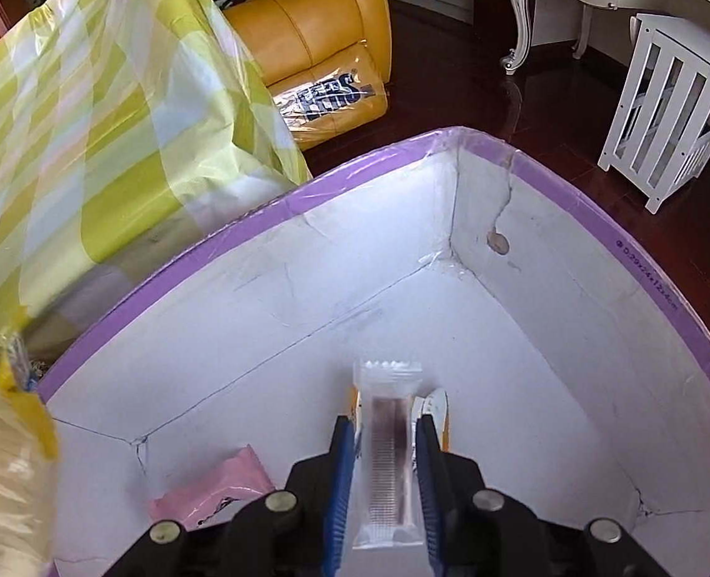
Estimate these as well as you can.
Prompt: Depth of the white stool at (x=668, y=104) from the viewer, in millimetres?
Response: 586

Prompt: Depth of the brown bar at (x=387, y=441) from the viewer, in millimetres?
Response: 116

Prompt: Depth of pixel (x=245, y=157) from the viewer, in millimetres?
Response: 186

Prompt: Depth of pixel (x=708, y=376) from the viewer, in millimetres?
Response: 107

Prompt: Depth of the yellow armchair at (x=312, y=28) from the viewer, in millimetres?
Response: 794

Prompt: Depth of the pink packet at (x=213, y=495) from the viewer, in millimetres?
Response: 207

